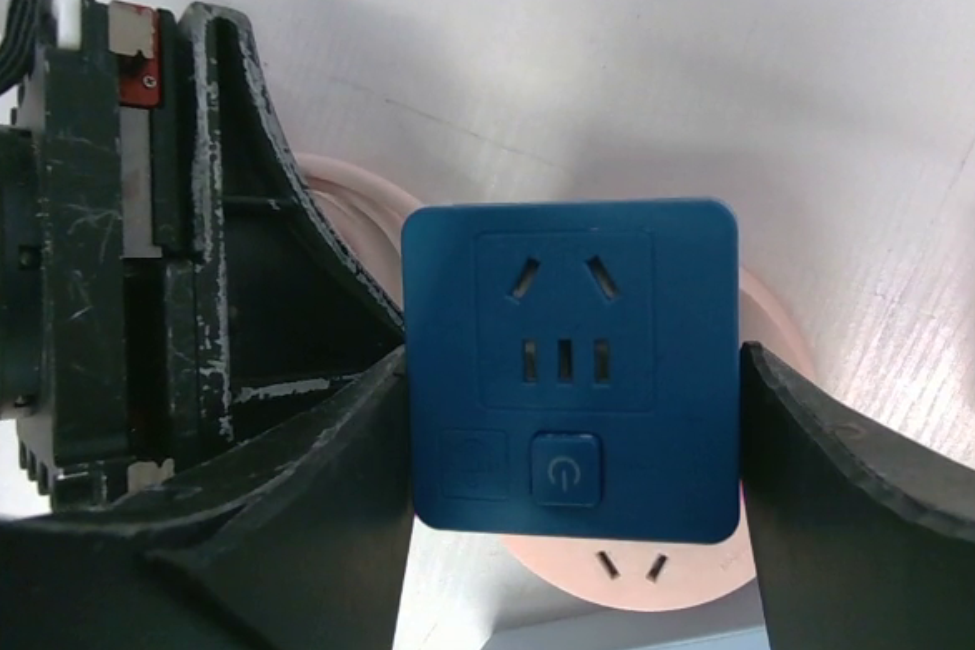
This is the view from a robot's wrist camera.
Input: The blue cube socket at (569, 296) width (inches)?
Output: 2.2
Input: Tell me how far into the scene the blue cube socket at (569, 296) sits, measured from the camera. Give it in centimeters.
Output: 11.8
